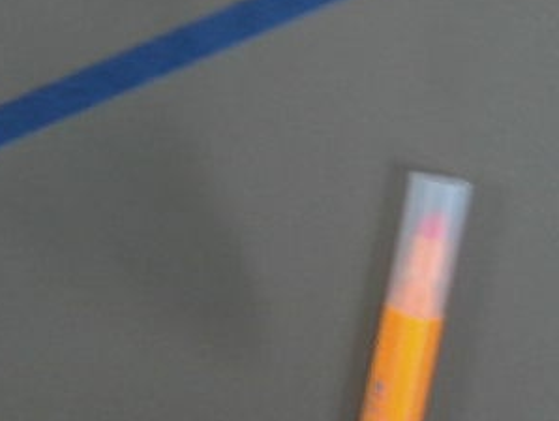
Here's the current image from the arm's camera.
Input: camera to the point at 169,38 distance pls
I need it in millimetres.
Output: about 210 millimetres
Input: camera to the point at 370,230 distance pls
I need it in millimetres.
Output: about 218 millimetres
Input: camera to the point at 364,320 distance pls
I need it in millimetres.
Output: about 222 millimetres
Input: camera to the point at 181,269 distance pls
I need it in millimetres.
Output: about 220 millimetres
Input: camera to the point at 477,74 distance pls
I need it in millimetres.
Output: about 210 millimetres
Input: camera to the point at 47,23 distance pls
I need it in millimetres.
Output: about 210 millimetres
